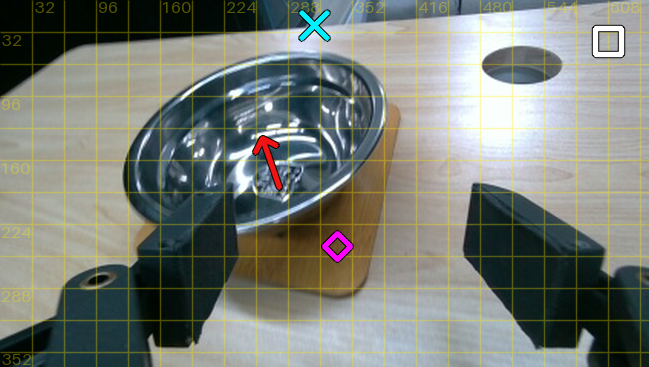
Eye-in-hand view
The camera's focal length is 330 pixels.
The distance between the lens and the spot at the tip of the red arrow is 21.9 centimeters.
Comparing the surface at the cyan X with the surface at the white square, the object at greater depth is the surface at the cyan X.
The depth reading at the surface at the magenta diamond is 16.6 centimeters.
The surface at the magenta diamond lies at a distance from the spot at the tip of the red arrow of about 9.3 centimeters.
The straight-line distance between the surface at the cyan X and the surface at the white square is 168.0 centimeters.
